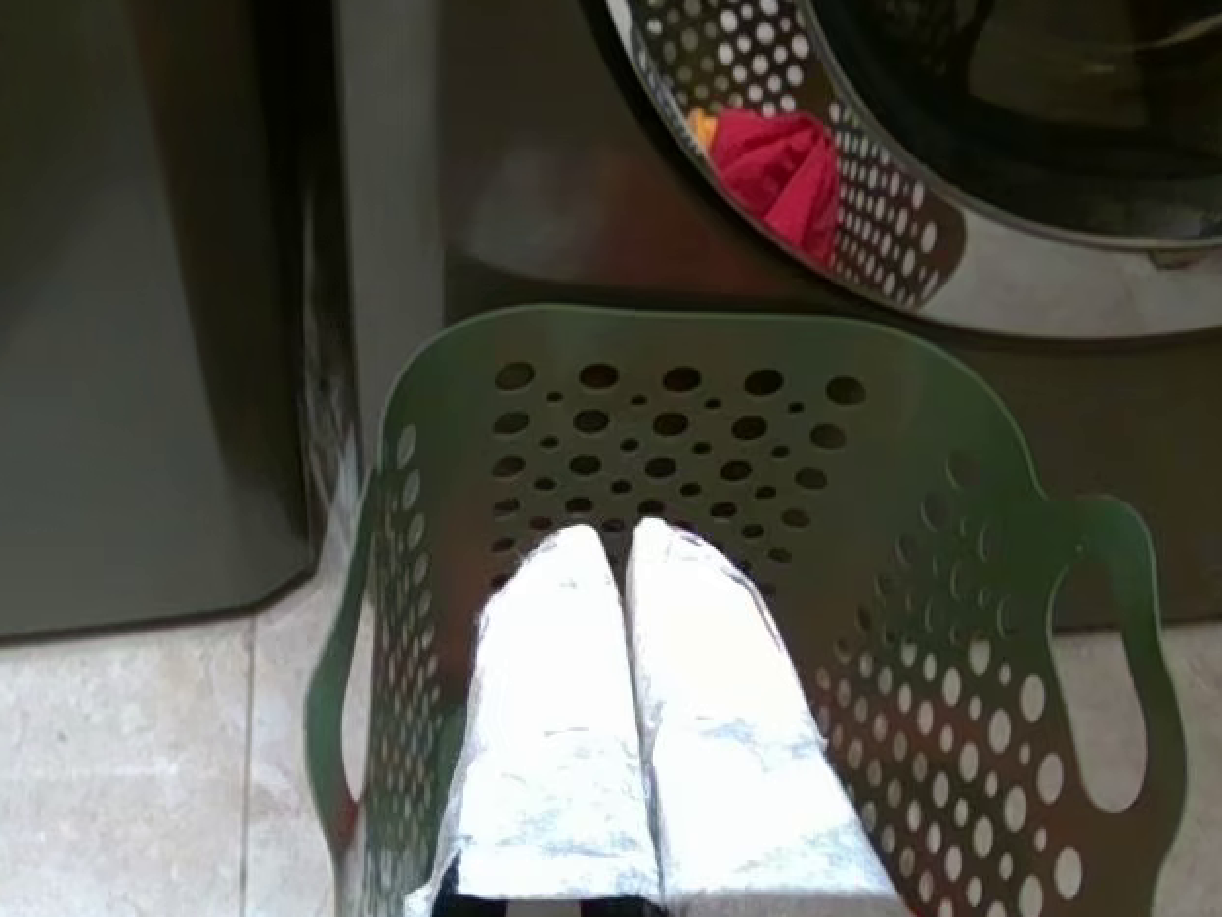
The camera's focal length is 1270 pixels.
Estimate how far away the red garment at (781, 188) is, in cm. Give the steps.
True size ≈ 4.8 cm
Endpoints: (721, 184), (838, 192)
Size in pixels = √((838 − 721)² + (192 − 184)²) = 117 px
Distance from the camera = focal length × true size / size in pixels = 1270 × 4.8 / 117 = 52.1 cm
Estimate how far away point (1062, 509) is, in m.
0.499
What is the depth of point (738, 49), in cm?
45.9
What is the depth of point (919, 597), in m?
0.614
